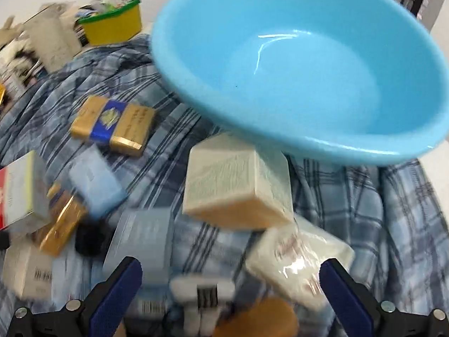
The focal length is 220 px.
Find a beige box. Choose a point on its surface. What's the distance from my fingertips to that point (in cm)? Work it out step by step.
Where the fingertips would meet: at (226, 258), depth ≈ 12.9 cm
Beige box: at (238, 183), depth ≈ 12.3 cm
Ahead = object depth - fingertip depth = 12.3 - 12.9 = -0.6 cm
Right of the fingertips ≈ 0.7 cm
Down from the fingertips ≈ -4.5 cm
Distance = √(ahead² + right² + down²) = √((-0.6)² + 0.7² + (-4.5)²) = 4.6 cm
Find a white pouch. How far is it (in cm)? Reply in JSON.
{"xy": [287, 257], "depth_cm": 15.6}
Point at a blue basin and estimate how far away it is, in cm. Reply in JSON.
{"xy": [301, 58], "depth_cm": 23.6}
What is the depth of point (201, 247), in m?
0.179
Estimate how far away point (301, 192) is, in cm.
19.3
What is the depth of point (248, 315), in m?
0.140
